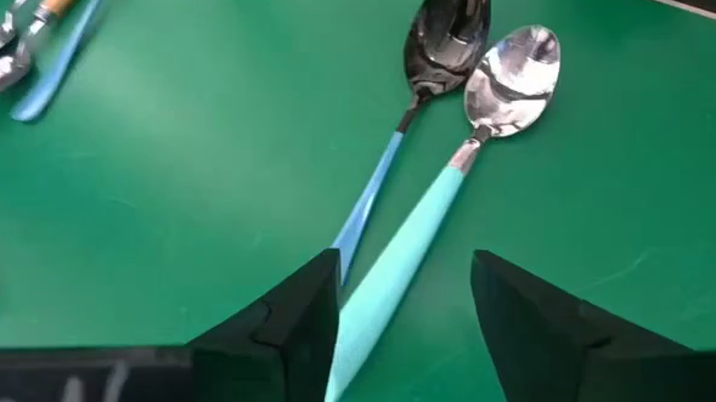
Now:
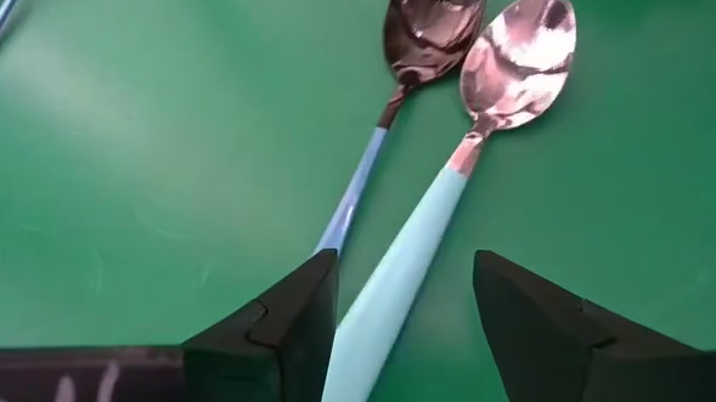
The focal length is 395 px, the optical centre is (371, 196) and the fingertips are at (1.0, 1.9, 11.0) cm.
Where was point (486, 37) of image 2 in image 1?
[484, 66]
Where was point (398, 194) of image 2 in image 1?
[410, 184]
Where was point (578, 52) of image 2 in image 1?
[562, 77]
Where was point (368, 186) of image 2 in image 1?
[387, 179]
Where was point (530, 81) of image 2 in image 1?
[517, 103]
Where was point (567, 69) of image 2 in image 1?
[548, 96]
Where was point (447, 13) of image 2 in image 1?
[455, 44]
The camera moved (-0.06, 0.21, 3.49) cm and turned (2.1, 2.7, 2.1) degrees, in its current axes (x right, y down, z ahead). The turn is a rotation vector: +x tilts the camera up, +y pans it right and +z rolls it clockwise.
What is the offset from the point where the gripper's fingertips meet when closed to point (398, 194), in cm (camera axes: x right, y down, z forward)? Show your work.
Match in image 1: (410, 184)
Lens distortion: small
Corrected for the turn = (410, 184) rotated by (-2.1, -2.7, -2.1) degrees = (391, 197)
Disparity in x = 391 − 398 = -7 px, too small to triangulate
Depth ≈ 14.3 cm
Right of the camera = (x − centre x) × depth ÷ focal length = (398 − 371) × 14.3 ÷ 395 = 1.0 cm
Down from the camera = (y − centre y) × depth ÷ focal length = (194 − 196) × 14.3 ÷ 395 = -0.1 cm
From the fingertips = (right, down, depth) − fingertips = (1.0, -0.1, 14.3) − (1.0, 1.9, 11.0) = (0.0, -2.0, 3.3) cm
If I closed now, would that point be between the fingertips? no
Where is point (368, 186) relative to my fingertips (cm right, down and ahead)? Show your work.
Match in image 1: (387, 179)
Lens distortion: small
Corrected for the turn = (387, 179) rotated by (-2.1, -2.7, -2.1) degrees = (368, 193)
Disparity in y = 193 − 186 = 7 px, too small to triangulate
Depth ≈ 14.7 cm
Right of the camera = (x − centre x) × depth ÷ focal length = (368 − 371) × 14.7 ÷ 395 = -0.1 cm
Down from the camera = (y − centre y) × depth ÷ focal length = (186 − 196) × 14.7 ÷ 395 = -0.4 cm
From the fingertips = (right, down, depth) − fingertips = (-0.1, -0.4, 14.7) − (1.0, 1.9, 11.0) = (-1.1, -2.3, 3.7) cm
If I closed now, would that point be between the fingertips? no
